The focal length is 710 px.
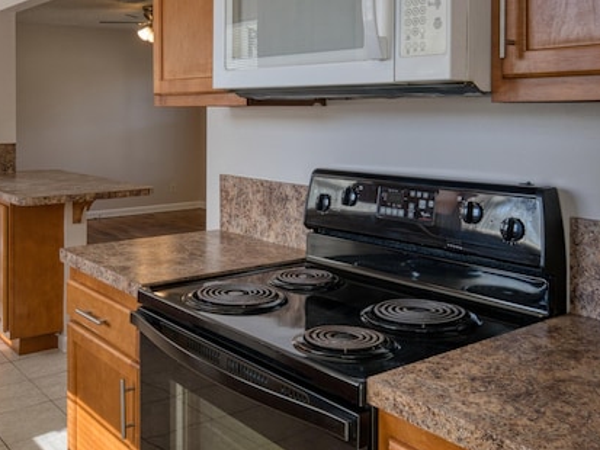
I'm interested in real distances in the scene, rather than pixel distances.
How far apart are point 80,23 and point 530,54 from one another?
7.25m

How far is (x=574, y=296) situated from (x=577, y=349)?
0.24 meters

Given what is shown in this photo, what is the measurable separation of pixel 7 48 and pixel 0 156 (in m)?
0.71

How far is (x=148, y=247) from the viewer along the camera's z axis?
2145 mm

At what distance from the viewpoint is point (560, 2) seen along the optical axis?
1248 mm

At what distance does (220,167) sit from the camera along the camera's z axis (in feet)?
8.13

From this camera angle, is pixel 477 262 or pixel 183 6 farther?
pixel 183 6

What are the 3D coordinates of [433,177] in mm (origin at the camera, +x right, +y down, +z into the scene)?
(324, -116, 1768)

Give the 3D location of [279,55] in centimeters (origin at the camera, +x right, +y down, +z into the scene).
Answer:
(-5, -39, 164)

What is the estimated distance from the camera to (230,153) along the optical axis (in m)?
2.43

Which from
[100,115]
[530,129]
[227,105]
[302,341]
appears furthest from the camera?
[100,115]

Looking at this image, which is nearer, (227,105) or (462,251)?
(462,251)

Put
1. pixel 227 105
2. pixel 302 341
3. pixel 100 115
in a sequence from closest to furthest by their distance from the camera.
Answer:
pixel 302 341, pixel 227 105, pixel 100 115

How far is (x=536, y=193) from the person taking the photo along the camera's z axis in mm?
1491

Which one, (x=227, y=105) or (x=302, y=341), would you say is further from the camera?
(x=227, y=105)

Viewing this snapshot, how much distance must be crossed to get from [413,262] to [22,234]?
94.5 inches

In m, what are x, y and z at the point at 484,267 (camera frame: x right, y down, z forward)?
(0.40, 0.09, 1.59)

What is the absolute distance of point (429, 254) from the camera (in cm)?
171

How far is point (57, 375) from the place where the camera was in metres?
3.38

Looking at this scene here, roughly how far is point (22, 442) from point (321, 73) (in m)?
1.98

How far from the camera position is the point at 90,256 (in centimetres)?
200

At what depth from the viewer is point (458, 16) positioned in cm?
129

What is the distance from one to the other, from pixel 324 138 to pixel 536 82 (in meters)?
0.84
